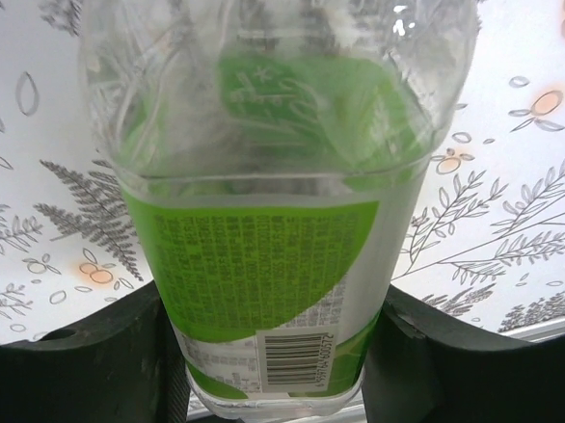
The distance from the camera to pixel (476, 71) is 11.3 cm.
Of the two, pixel (64, 306) and pixel (147, 384), the one nearest the camera is pixel (147, 384).
Measured from the camera, pixel (204, 351) is 9.0 cm away.
The estimated depth of pixel (270, 146) from the camera is 6.2 cm.
From the lens, pixel (223, 235) is about 6.6 cm away.
In the real scene, pixel (64, 306) and pixel (204, 351) are separated by 10.6 cm, point to point.
